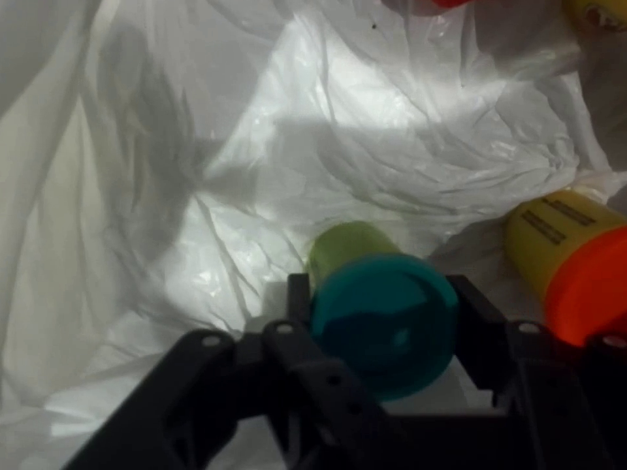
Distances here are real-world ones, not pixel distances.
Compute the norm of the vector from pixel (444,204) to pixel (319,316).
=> ~8 cm.
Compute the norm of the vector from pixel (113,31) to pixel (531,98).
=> ~15 cm.
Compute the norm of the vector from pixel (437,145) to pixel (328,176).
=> ~4 cm.
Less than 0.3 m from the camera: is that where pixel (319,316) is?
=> Yes.
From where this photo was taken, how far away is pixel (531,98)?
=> ~18 cm.
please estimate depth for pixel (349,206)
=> ~19 cm.
